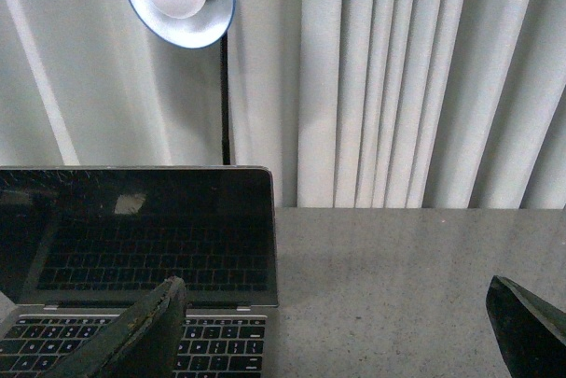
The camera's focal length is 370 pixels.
Lining my fingers up with the laptop at (61,260) takes a sideways move of 256 millimetres left.
Measured along the approach axis, the fingertips are short of the laptop at (61,260) by 225 millimetres.
